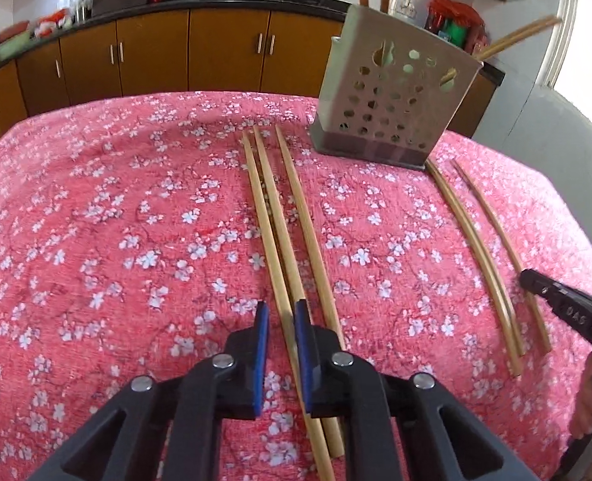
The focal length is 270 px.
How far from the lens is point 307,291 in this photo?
0.143m

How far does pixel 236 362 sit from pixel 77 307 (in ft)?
0.341

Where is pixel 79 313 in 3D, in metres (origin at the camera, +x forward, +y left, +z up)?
(0.103, 0.115, -0.039)

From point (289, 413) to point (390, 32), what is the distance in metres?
0.246

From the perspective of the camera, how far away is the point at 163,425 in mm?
53

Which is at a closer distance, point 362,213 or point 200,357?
point 200,357

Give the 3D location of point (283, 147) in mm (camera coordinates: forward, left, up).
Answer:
(222, 11, 81)

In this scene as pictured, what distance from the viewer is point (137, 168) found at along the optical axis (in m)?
0.179

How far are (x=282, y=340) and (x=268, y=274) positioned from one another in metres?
0.038

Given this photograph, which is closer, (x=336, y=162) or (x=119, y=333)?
(x=119, y=333)

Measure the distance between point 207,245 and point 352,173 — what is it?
13.8cm

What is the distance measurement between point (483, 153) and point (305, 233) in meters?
0.440

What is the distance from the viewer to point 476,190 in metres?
0.269

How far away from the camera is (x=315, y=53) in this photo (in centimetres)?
107.0

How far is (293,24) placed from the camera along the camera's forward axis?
934 mm

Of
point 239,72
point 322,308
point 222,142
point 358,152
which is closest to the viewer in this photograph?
point 322,308

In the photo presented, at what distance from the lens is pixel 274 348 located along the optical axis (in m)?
0.120

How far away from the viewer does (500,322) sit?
0.503ft

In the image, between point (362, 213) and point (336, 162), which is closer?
point (362, 213)

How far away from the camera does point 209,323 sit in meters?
0.121

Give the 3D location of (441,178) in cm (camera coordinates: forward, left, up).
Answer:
(26.0, -16.3, 7.0)

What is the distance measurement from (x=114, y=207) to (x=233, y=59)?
1242 mm

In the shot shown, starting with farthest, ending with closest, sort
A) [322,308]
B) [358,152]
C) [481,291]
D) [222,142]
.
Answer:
[358,152]
[222,142]
[481,291]
[322,308]
